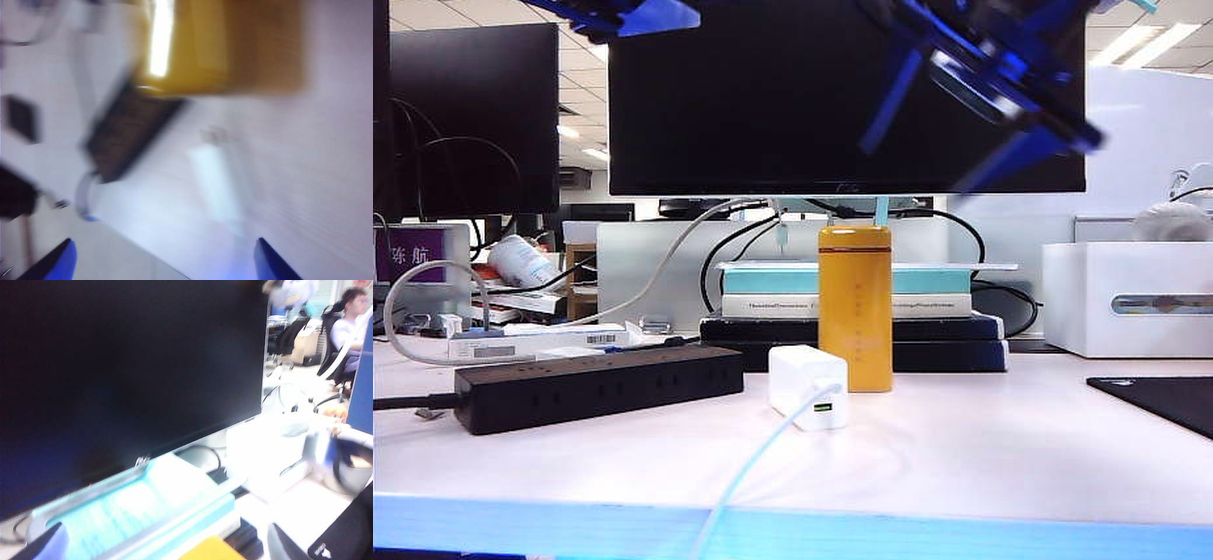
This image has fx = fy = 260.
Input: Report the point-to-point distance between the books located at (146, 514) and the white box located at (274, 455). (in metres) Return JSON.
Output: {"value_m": 0.253}
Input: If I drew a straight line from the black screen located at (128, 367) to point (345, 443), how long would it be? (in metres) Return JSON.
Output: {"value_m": 0.231}
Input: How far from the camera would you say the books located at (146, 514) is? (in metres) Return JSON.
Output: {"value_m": 0.382}
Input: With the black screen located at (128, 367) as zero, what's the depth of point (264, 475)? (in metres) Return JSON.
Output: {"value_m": 0.215}
